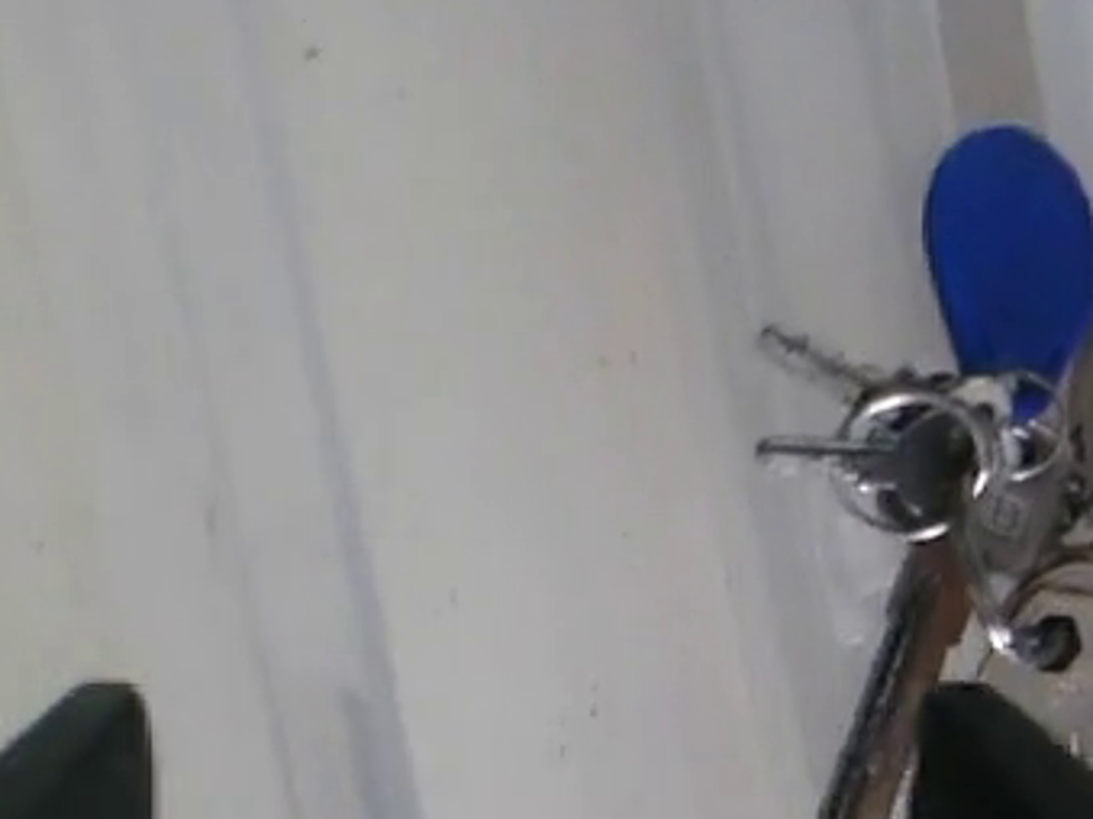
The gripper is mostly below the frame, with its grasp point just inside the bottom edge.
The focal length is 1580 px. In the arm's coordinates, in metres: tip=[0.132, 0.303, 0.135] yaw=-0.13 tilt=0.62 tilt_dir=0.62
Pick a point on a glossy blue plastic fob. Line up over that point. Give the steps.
Glossy blue plastic fob: pixel (1014, 243)
Where the gripper would land: (104, 604)
Offset right in the picture ≈ 0.100 m
Offset up in the picture ≈ 0.054 m
Picture right, in the arm's axes = (cos(yaw), sin(yaw)) = (cos(-0.13), sin(-0.13)) = (0.992, -0.130)
Picture up, in the arm's axes = (-sin(yaw), cos(yaw)) = (0.130, 0.992)
Move = offset right × picture right + offset up × picture up = 0.100 × (0.992, -0.130) + 0.054 × (0.130, 0.992) = (0.106, 0.041) m
New position = tip + move = (0.132, 0.303) + (0.106, 0.041) = (0.238, 0.344) m
Length of the move = √(0.106² + 0.041²) = 0.114 m
Lined up to begin with (within 0.02 m)? 0.114 ≥ 0.02, so no
